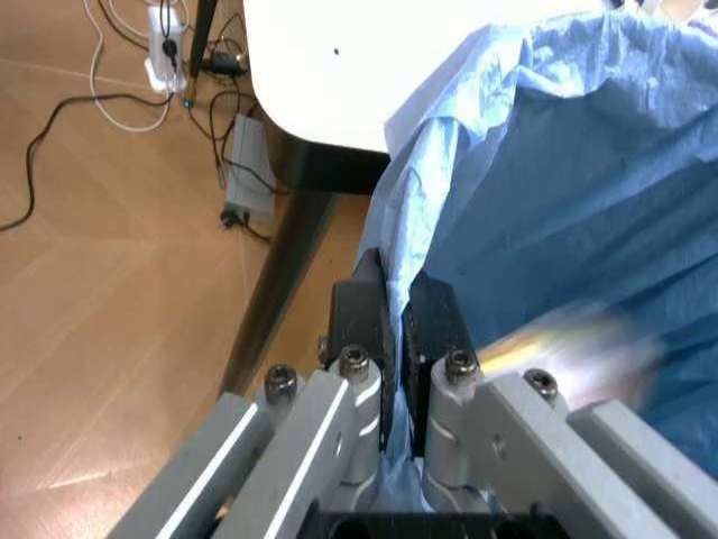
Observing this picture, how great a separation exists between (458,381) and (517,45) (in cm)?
10.0

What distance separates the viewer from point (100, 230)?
0.87 m

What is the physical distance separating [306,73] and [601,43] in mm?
133

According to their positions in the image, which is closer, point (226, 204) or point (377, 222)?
point (377, 222)

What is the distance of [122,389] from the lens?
2.533 feet

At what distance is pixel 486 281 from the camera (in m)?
0.22

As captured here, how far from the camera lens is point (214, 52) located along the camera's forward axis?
3.936ft

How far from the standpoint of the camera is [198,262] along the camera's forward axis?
0.94 metres

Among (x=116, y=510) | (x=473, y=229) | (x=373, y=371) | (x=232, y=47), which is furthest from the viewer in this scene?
(x=232, y=47)

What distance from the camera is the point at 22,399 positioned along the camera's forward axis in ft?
2.27

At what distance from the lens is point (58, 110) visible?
3.061 ft

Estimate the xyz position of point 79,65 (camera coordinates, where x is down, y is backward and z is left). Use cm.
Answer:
(-42.6, -100.1, 77.0)

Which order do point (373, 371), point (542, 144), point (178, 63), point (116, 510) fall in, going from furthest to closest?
1. point (178, 63)
2. point (116, 510)
3. point (542, 144)
4. point (373, 371)

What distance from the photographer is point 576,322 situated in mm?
218

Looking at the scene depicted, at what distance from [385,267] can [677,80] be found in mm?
142

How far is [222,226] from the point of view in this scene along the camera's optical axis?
1.01 metres

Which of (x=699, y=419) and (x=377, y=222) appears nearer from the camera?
(x=377, y=222)

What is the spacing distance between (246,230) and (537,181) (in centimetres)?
94.7

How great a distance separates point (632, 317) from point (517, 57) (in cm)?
14.2

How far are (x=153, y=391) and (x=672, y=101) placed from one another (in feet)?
2.96

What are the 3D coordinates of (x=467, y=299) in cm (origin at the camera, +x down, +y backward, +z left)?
(1.3, -22.3, -6.8)

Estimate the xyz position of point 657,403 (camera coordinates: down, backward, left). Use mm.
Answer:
(55, -199, -167)

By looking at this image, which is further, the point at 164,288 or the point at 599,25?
the point at 164,288
